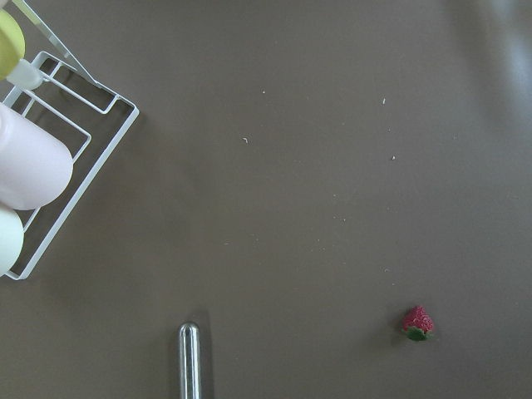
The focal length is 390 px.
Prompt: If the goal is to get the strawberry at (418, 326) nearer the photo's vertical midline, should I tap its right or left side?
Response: Right

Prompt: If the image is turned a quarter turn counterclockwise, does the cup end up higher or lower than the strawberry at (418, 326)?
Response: Lower

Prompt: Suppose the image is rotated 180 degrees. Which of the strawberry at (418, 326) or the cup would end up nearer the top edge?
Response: The strawberry

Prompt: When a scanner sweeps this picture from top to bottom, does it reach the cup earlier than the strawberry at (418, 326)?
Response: Yes

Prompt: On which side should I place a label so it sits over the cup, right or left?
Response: Left

